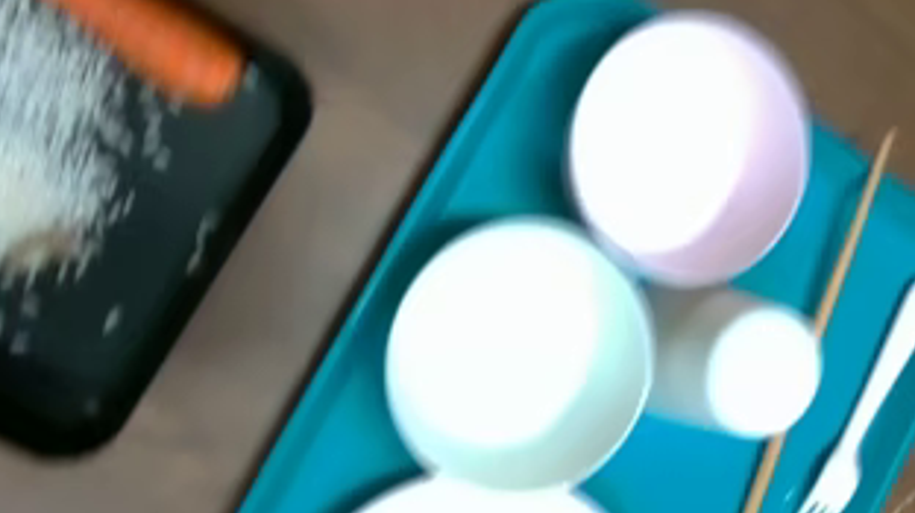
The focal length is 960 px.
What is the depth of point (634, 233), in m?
0.462
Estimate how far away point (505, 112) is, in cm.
45.2
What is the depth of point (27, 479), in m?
0.396
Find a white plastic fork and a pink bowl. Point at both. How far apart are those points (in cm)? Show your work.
White plastic fork: at (837, 485), depth ≈ 51.2 cm
Pink bowl: at (693, 136), depth ≈ 47.5 cm
Difference across the image ≈ 20.1 cm
Depth difference = 51.2 - 47.5 = 3.7 cm
Distance = √(difference across the image² + depth difference²) = √(20.1² + 3.7²) = 20.4 cm
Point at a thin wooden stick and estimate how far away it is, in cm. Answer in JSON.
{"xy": [875, 177], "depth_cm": 50.4}
